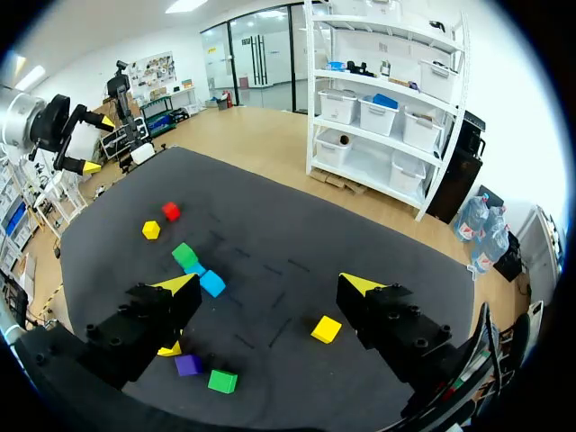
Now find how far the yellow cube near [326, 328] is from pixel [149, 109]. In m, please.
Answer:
3.922
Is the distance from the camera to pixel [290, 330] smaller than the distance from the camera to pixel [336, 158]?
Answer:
yes
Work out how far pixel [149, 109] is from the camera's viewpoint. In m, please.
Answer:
2.572
